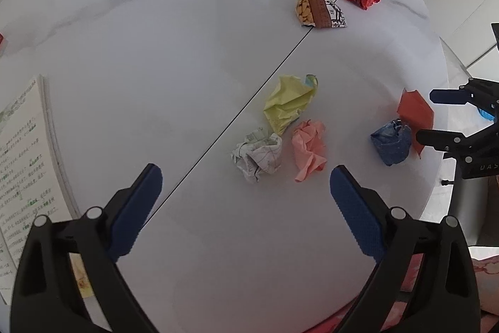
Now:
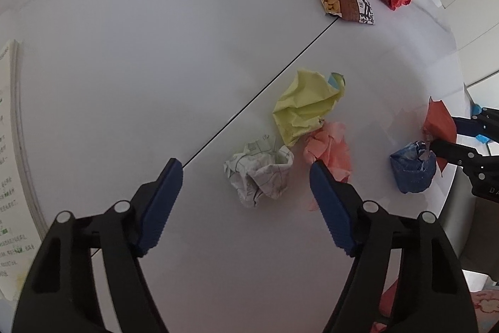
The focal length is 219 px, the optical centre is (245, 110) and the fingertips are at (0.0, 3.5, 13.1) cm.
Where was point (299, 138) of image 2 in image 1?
[286, 128]
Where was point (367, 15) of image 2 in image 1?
[339, 19]
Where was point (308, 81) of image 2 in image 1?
[287, 83]
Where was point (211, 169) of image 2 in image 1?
[221, 159]
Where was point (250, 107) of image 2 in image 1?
[246, 109]
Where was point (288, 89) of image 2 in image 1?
[274, 91]
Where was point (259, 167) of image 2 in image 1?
[255, 149]
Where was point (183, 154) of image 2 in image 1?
[197, 152]
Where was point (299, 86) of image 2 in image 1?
[282, 88]
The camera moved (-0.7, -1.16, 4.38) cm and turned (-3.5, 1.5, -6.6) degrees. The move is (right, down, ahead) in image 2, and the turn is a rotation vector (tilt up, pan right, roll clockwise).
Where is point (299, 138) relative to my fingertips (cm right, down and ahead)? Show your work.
In image 1: (286, 128)
Lens distortion: small
Corrected for the turn = (286, 128) rotated by (3.5, -1.5, 6.6) degrees = (278, 119)
Parallax in x = 278 - 299 = -21 px
Pixels from centre = 278 - 245 = 33 px
Depth = (focal length * move right - pixels from centre * move ahead) / parallax = (219 * (-0.7) - 33 * 4.38) / (-21) = (-153.3 - 144.54) / (-21) = -297.84 / (-21) = 14.2 cm
Right of the camera = (x - centre x) * depth / focal length = (299 - 245) * 14.2 / 219 = 3.5 cm
Down from the camera = (y - centre y) * depth / focal length = (138 - 110) * 14.2 / 219 = 1.8 cm
From the fingertips = (right, down, depth) - fingertips = (3.5, 1.8, 14.2) - (0.0, 3.5, 13.1) = (3.5, -1.7, 1.1) cm
If I closed now, would that point be between the fingertips? maybe
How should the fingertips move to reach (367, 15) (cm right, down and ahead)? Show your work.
In image 1: (339, 19)
Lens distortion: too large to triangulate
Depth: about 19.2 cm
Right of the camera: about 13.3 cm
Down from the camera: about -10.3 cm
From the fingertips = (right, down, depth) - fingertips = (13.3, -10.3, 19.2) - (0.0, 3.5, 13.1) = (13.3, -13.8, 6.1) cm
If I closed now, would that point be between the fingertips? no
